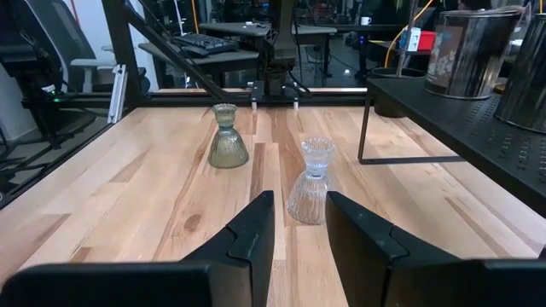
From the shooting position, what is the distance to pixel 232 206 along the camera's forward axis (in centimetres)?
36.7

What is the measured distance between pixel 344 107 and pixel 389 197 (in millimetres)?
395

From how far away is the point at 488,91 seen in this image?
1.046 feet

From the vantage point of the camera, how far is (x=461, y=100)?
1.053 ft

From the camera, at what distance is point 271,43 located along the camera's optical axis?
644 millimetres

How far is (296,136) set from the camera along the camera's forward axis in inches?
22.41

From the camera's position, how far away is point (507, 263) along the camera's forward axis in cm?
3.5

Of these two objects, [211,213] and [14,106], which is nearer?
[211,213]

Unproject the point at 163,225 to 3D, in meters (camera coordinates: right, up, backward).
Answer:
(-0.136, -0.085, -0.333)

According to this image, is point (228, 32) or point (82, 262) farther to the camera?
point (228, 32)

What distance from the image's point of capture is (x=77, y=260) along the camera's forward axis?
0.28 meters

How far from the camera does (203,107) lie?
2.404ft

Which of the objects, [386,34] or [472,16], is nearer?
[472,16]

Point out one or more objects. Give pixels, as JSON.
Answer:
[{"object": "clear glass holder", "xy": [311, 181]}]

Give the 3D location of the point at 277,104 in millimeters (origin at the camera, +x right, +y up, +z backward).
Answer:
(5, 135, -744)

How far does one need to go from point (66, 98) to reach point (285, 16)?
2.014ft

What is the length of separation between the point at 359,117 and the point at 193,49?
2.822 ft

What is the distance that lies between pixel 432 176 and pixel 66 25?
6.968 ft
